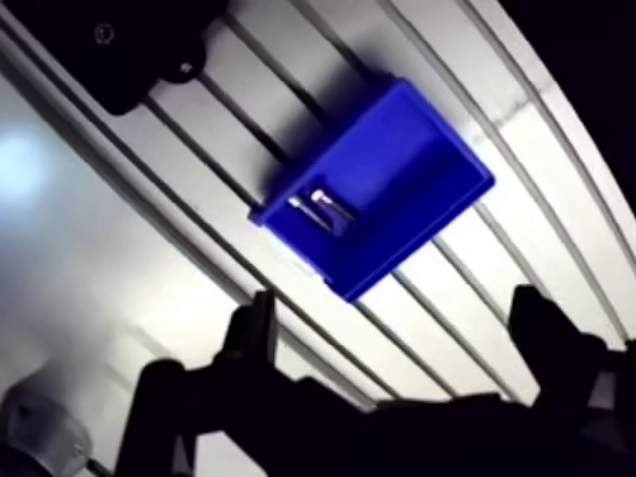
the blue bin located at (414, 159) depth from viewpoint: 15.8 inches
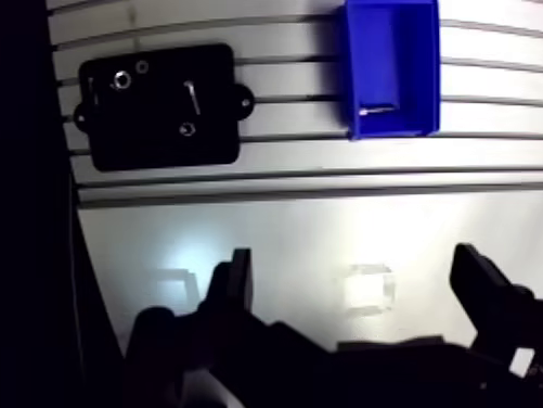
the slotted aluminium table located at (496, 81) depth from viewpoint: 19.0 inches
